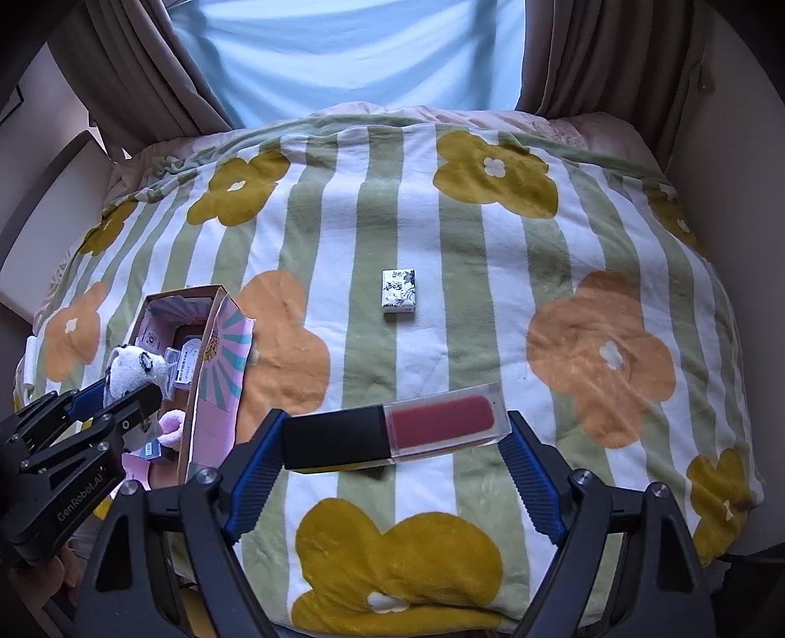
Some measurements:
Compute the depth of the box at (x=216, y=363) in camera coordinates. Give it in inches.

13.4 inches

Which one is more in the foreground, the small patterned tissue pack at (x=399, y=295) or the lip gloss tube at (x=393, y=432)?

the lip gloss tube

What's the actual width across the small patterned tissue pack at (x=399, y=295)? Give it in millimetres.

48 millimetres

